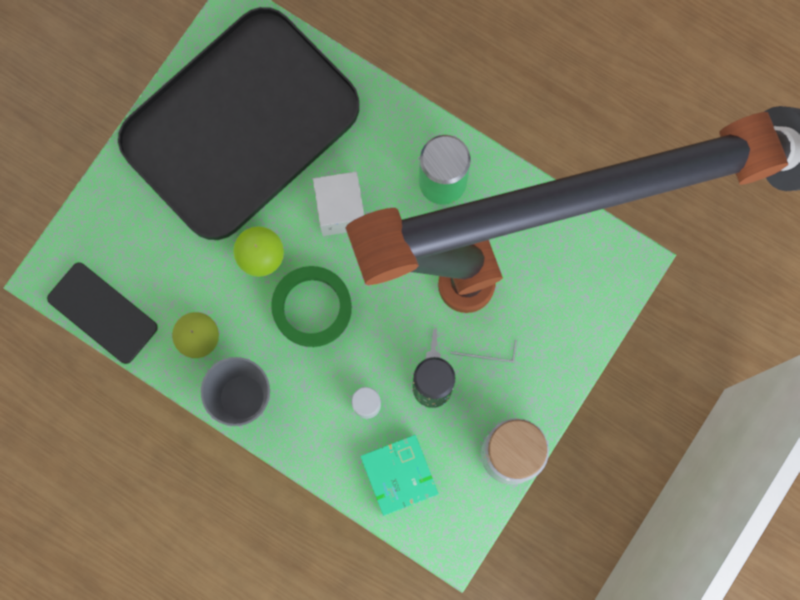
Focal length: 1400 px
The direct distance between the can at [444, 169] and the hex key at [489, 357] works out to 0.27 m.
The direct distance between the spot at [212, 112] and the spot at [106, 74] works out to 0.74 m.
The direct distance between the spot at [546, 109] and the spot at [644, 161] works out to 1.08 m.
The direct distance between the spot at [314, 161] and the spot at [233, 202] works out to 0.12 m.
